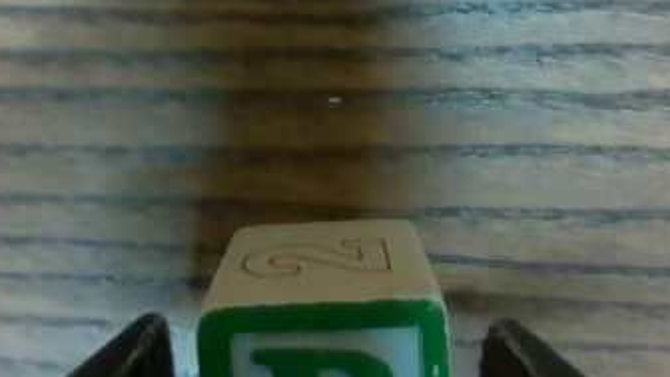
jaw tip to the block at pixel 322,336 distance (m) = 0.023
